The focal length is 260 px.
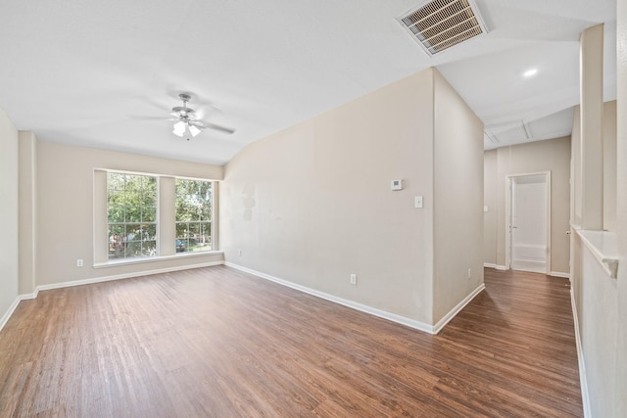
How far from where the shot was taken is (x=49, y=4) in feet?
6.00

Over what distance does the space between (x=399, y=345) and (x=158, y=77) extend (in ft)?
12.1

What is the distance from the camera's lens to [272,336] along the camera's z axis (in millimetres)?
2689

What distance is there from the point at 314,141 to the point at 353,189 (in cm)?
105

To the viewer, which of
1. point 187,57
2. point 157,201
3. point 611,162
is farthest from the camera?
point 157,201

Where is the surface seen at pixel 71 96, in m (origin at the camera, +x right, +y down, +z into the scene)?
(-2.83, -1.31, 3.08)

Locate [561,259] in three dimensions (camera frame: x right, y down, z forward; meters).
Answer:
(4.69, 0.96, 4.98)

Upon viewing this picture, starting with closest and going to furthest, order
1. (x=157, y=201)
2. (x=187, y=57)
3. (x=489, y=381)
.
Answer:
(x=489, y=381) → (x=187, y=57) → (x=157, y=201)

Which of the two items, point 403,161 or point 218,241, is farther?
point 218,241

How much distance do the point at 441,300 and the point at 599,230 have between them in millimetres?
1444

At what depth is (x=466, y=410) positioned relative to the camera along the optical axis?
1678 mm

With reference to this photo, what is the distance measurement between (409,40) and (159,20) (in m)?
2.09

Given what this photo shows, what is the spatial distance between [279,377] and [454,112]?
3.35 m

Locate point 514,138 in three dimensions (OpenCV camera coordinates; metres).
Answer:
(3.89, -1.36, 5.10)

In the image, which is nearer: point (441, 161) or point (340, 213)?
point (441, 161)

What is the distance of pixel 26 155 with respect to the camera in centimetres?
384

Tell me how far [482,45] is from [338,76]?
53.7 inches

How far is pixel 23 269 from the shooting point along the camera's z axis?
3.82 meters

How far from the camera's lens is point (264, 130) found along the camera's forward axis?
185 inches

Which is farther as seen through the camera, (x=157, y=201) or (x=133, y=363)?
(x=157, y=201)

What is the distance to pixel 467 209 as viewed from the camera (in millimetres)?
3613

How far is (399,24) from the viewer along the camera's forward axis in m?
2.15

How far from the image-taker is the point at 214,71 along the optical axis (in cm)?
279
